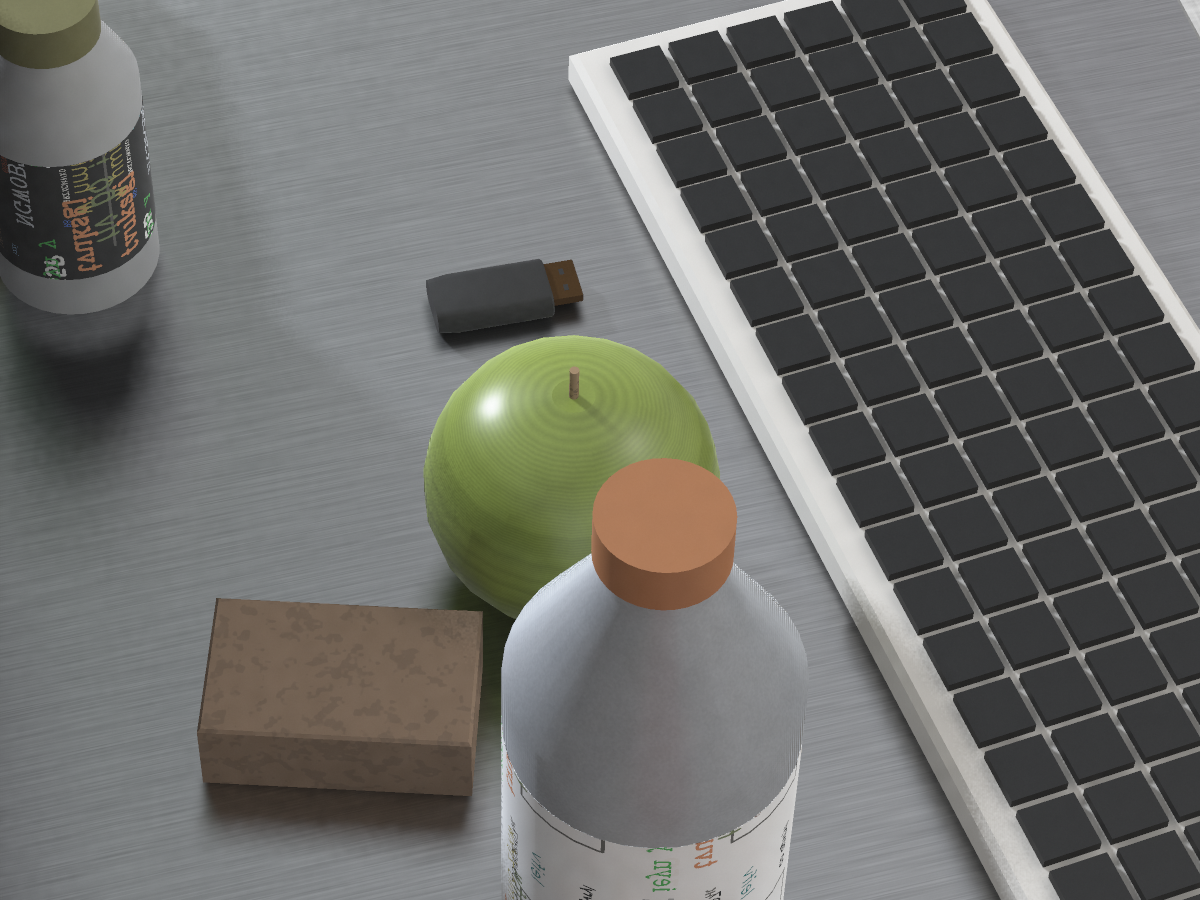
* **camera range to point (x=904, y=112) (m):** 1.024
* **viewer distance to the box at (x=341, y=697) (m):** 0.875
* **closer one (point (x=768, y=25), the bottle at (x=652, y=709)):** bottle at (x=652, y=709)
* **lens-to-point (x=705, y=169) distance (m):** 1.003
